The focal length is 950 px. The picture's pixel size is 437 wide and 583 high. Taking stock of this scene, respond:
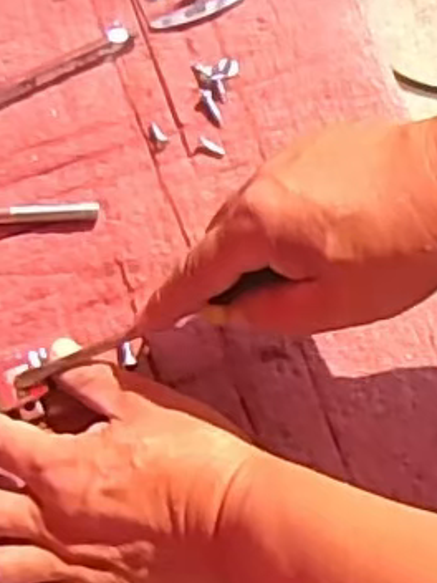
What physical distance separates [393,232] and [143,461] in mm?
138

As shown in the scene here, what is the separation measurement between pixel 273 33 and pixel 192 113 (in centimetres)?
6.3

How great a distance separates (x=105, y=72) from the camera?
492 mm

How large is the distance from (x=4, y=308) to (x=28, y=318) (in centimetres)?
1.4

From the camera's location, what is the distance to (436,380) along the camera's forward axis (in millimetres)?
457

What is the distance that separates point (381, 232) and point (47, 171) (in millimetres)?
199

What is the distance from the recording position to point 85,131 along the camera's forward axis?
484 mm

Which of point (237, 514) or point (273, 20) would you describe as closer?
point (237, 514)

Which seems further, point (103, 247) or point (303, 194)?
point (103, 247)

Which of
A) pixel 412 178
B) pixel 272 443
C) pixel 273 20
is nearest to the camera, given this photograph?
pixel 412 178

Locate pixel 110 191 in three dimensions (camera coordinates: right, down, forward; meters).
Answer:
(-0.055, -0.051, 0.476)

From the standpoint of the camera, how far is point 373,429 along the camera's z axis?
0.45 metres

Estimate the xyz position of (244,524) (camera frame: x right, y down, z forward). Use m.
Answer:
(0.009, 0.088, 0.367)

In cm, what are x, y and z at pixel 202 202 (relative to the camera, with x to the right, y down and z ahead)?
(-0.8, -4.5, 47.8)

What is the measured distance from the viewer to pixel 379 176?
355 millimetres

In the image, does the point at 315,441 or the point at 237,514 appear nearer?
the point at 237,514

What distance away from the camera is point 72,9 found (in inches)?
19.76

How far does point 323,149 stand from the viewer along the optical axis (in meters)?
0.38

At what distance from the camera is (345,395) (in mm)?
455

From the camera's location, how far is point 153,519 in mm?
389

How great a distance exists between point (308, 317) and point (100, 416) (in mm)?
112

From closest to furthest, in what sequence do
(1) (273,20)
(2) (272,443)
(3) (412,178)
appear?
1. (3) (412,178)
2. (2) (272,443)
3. (1) (273,20)

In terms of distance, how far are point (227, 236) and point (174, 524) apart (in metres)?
0.12
